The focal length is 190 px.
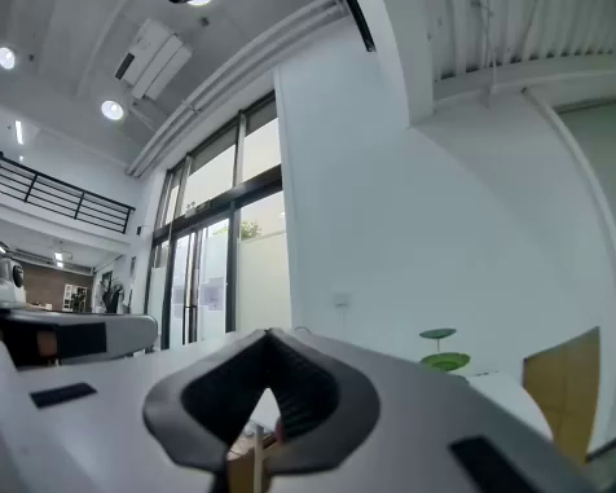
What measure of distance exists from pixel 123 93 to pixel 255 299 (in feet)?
16.11

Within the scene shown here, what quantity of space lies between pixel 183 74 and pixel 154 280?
405.7cm

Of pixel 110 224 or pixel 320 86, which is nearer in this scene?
pixel 320 86

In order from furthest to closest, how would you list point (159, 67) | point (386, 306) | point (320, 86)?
point (159, 67) → point (320, 86) → point (386, 306)

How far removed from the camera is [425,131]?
1.27 meters

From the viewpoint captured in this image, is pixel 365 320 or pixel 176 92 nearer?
pixel 365 320

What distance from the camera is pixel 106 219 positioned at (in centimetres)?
289.3

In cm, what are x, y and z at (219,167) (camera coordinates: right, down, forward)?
(-144.7, -131.9, 286.3)

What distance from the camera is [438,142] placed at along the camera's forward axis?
3.991 ft

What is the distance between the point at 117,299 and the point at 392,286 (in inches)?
167.36

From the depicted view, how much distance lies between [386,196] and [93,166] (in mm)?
5658

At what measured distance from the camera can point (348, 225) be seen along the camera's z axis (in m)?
1.41

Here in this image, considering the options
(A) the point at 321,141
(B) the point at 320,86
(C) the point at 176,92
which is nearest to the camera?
(A) the point at 321,141

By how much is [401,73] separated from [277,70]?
2388 millimetres

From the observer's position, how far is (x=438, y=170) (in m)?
1.19

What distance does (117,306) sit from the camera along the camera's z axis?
8.159 feet

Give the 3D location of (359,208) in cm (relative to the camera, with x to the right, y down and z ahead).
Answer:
(37.0, -26.4, 139.5)

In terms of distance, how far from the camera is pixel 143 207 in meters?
3.40

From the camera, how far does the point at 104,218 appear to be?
2838 mm

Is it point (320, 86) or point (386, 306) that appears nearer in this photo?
point (386, 306)

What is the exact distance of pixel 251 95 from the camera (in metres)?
2.75

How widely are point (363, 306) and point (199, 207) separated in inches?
103.90

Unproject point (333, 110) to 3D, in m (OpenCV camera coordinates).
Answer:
(0.291, -1.314, 1.680)
